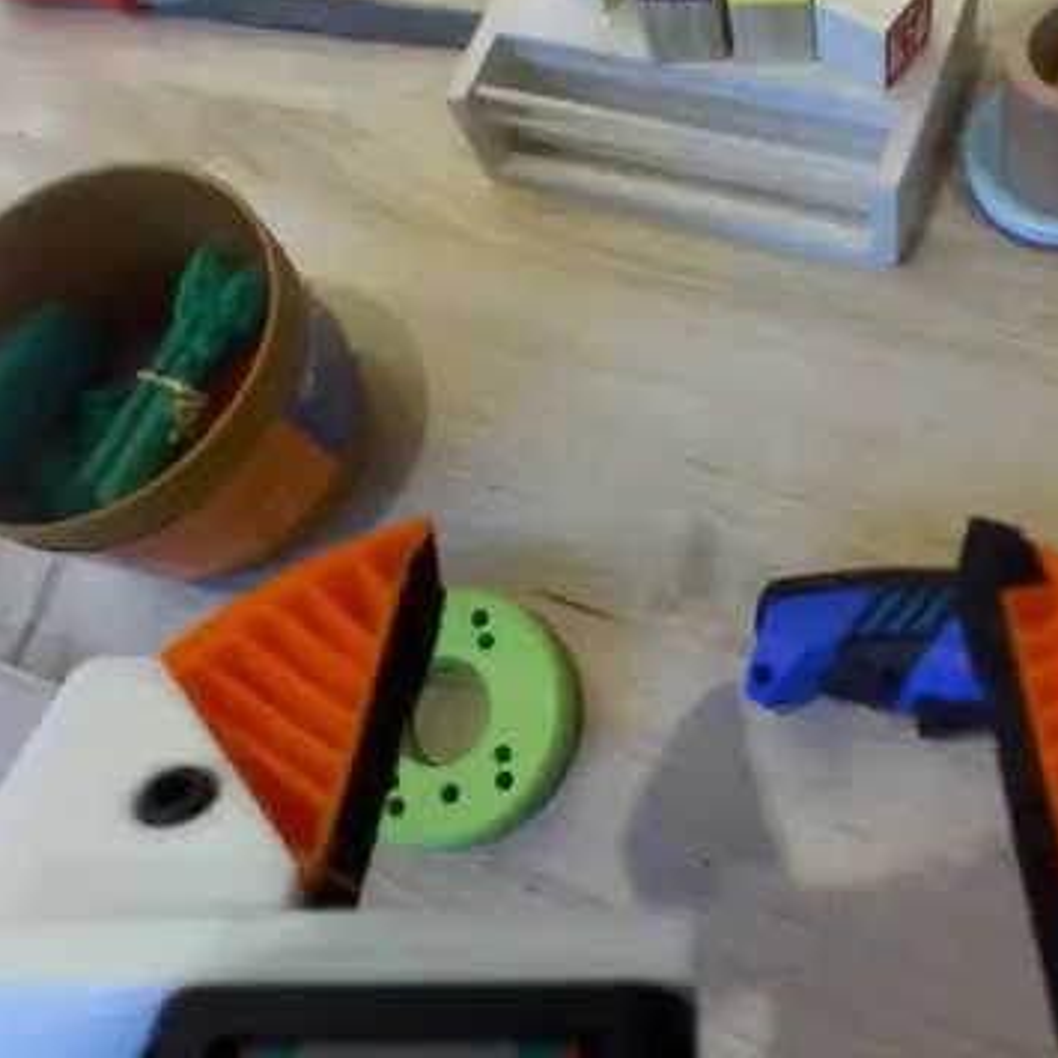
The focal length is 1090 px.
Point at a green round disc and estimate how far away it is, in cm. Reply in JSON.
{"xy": [466, 800], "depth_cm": 36.3}
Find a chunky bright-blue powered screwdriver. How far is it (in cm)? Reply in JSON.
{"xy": [856, 627], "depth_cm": 34.2}
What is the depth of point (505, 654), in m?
0.379
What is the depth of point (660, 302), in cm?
44.0
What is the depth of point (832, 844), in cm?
35.7
